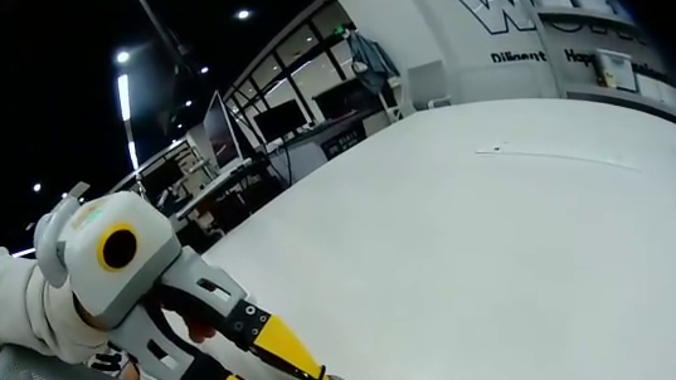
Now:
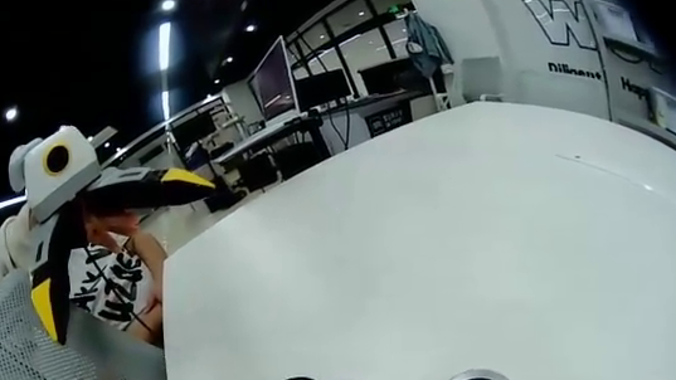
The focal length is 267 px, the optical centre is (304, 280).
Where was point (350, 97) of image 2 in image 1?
[306, 126]
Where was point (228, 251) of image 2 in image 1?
hidden
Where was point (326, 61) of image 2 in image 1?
[281, 92]
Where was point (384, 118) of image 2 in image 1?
[340, 142]
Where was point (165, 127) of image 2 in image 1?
[136, 177]
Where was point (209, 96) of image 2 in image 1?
[174, 141]
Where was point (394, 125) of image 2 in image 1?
[348, 146]
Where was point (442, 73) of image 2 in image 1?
[390, 87]
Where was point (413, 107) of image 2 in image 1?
[366, 126]
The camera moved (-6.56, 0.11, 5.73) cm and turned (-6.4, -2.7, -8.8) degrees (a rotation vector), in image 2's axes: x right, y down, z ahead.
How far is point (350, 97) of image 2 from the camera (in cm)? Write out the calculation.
Same point in image 1: (306, 126)
Lens distortion: too large to triangulate
Depth by eye ≈ 231.6 cm
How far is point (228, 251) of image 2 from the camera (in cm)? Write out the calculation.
Same point in image 1: hidden, so can't triangulate
Depth by eye ≈ 36.4 cm
